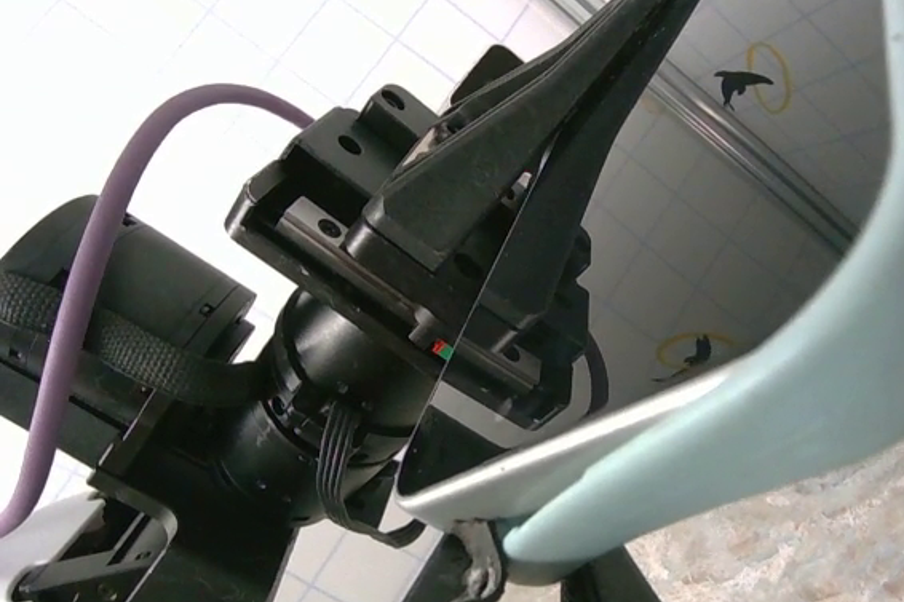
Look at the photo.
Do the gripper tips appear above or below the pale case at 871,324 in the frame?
below
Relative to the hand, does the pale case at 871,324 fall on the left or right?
right
